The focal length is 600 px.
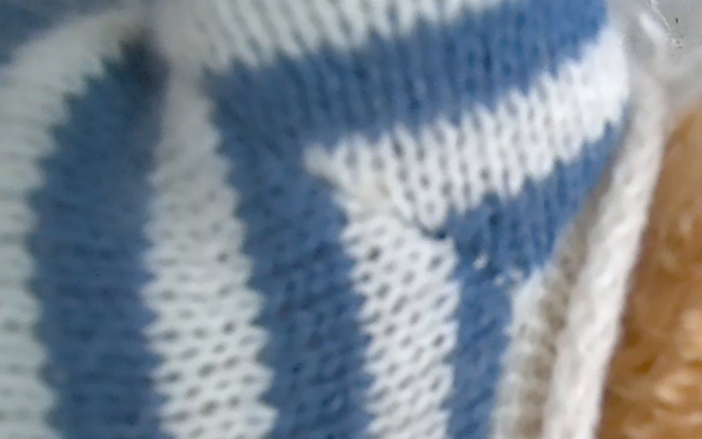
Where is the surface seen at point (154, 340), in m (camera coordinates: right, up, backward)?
(-0.016, -0.010, -0.056)

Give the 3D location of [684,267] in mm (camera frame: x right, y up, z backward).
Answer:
(32, -4, -54)

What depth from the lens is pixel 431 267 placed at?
0.177ft

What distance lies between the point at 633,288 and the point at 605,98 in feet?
0.055

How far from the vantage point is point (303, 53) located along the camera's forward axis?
0.179 feet

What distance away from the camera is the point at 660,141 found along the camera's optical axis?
0.194ft

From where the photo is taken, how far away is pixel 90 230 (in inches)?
2.31

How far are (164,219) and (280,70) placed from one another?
0.016m

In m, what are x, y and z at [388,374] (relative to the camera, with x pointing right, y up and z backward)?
(0.003, -0.013, -0.054)

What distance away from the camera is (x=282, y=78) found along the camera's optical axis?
55 mm

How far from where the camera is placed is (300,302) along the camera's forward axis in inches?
2.12

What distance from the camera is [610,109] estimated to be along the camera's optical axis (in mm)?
57

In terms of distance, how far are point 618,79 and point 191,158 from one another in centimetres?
4.0

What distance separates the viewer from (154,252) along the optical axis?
5.7cm

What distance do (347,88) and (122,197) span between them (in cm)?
2.2

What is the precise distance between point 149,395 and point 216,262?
0.49 inches

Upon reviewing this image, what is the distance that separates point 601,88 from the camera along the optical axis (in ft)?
0.184
